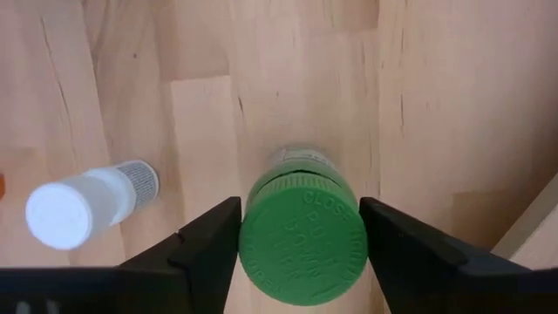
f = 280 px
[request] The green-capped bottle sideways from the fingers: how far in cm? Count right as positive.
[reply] -0.2
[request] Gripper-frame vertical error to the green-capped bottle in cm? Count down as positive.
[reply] 0.3
